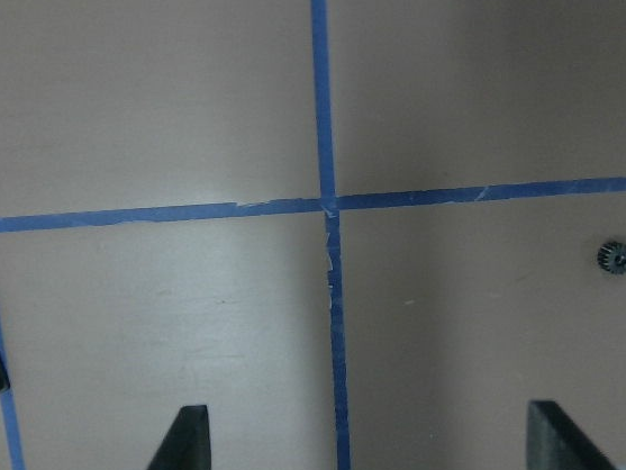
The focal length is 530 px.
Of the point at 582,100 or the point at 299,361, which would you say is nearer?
the point at 582,100

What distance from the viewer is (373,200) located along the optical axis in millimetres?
360

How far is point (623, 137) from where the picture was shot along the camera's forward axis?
345 millimetres

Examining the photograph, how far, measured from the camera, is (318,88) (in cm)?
34.2

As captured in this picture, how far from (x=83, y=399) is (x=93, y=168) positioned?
17.6 cm

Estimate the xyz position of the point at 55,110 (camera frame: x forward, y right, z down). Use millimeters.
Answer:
(349, -169, -82)

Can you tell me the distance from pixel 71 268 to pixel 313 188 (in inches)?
7.06

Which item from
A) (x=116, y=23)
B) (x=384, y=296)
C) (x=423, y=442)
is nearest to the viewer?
(x=116, y=23)

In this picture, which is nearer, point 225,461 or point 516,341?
point 516,341

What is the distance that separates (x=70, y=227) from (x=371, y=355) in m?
0.232

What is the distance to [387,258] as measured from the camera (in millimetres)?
371

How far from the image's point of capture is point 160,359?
39.3 centimetres

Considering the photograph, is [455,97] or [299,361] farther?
[299,361]

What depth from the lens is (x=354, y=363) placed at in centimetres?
39.3

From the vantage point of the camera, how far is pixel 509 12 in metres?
0.325

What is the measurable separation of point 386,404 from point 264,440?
9.8cm

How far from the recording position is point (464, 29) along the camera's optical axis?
0.329 metres

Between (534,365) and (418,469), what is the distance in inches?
4.83

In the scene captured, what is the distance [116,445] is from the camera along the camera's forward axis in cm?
41.2

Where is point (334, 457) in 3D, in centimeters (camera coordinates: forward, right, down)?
(41.4, 1.7, 17.4)

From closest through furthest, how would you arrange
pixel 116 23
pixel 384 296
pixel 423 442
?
1. pixel 116 23
2. pixel 384 296
3. pixel 423 442

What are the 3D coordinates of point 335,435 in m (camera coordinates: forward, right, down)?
(0.409, 0.017, 0.155)

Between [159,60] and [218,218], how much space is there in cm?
11.0
